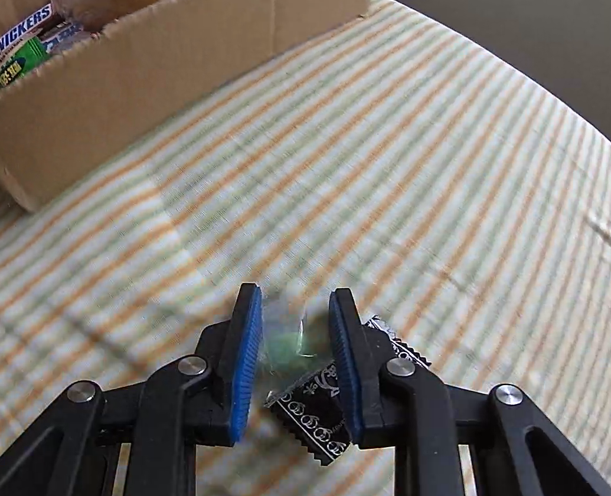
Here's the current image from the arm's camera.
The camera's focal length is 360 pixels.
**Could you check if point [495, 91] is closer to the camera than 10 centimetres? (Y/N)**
N.

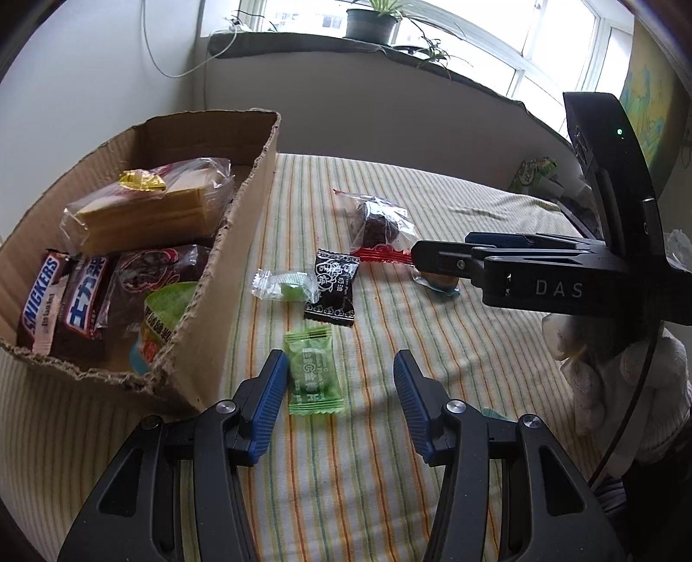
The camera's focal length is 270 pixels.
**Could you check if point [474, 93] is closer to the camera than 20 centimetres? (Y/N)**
N.

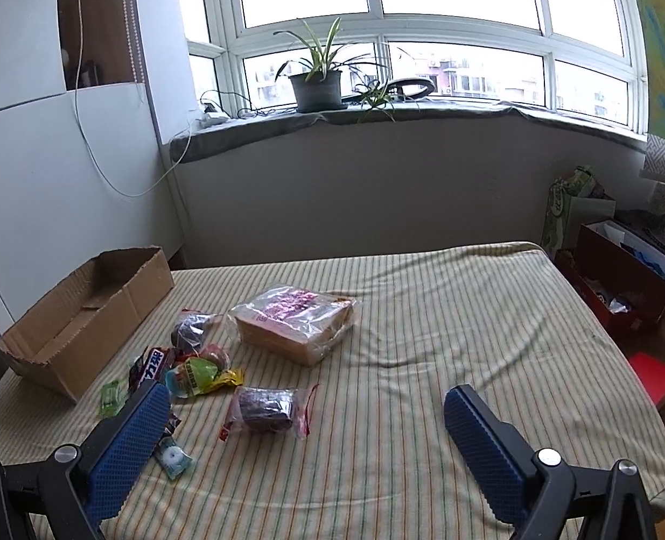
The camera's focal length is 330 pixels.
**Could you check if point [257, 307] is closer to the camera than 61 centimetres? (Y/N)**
Y.

